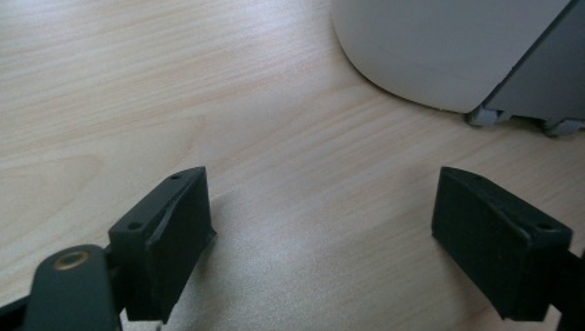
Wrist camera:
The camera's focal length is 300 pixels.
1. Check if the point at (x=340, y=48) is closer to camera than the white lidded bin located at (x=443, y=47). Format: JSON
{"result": false}
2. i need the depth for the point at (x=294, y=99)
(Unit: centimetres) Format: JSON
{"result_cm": 13.3}
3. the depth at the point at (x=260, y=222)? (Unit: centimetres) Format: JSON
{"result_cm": 10.5}
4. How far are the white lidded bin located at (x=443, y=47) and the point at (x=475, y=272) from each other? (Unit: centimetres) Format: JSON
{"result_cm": 7.3}
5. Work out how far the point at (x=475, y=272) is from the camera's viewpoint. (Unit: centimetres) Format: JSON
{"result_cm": 7.3}
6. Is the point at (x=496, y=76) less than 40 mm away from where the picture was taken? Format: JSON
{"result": false}
